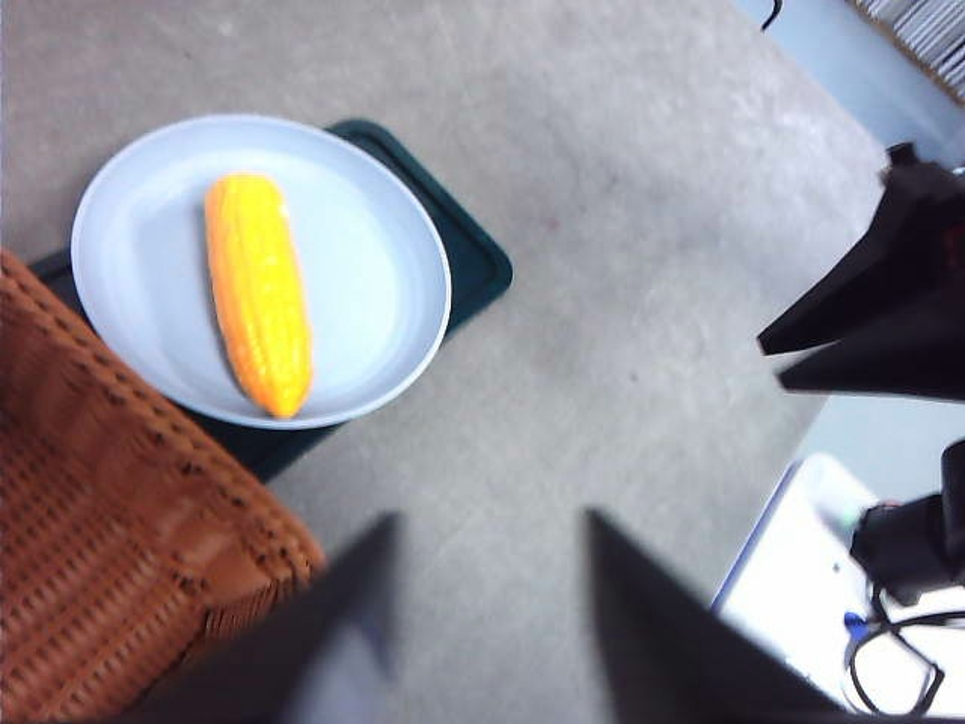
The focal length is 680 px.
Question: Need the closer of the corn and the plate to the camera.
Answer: the corn

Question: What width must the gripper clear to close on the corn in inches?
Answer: approx. 1.8 inches

